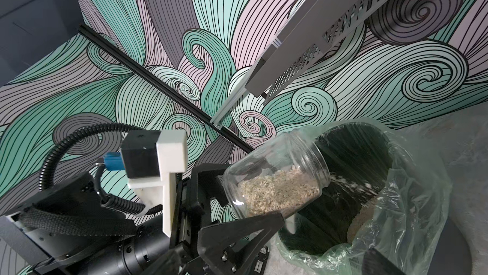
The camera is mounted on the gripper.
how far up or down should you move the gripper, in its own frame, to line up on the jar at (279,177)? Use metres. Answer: 0.021 m down
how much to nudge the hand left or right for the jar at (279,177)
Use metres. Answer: 0.012 m right
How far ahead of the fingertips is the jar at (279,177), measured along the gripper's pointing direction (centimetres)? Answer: about 10.3 cm
